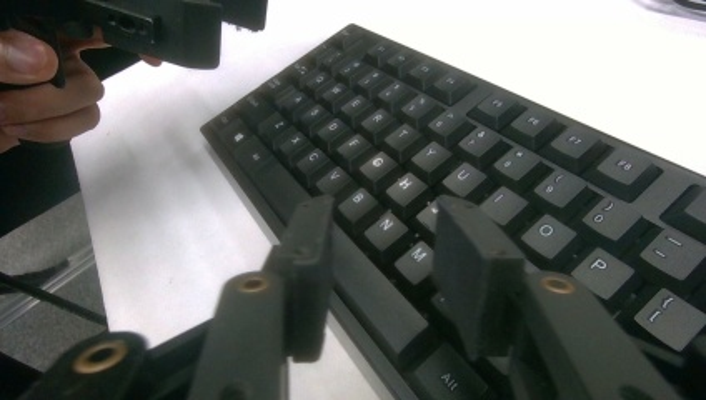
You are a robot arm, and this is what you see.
Question: farther from camera: the point at (213,134) than the point at (523,109)? True or false?
Answer: True

Question: For my depth test, please say which of the black keyboard at (465,150) and the point at (104,210) is the farther object.
Answer: The point at (104,210)

Question: What's the camera depth reading for the point at (475,222)? A rough figure will do.
Answer: 9 cm

